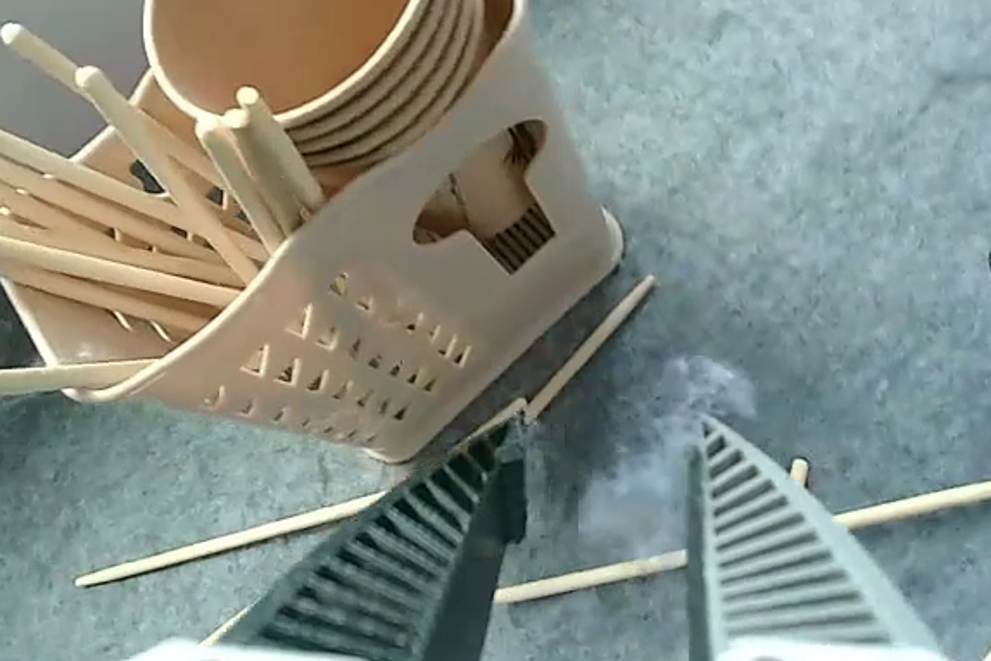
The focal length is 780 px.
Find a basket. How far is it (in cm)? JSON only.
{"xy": [372, 330], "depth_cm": 23.5}
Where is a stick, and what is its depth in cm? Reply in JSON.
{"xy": [629, 304], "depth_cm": 31.7}
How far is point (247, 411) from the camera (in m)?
0.224
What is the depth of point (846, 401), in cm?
28.8
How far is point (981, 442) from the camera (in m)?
0.273
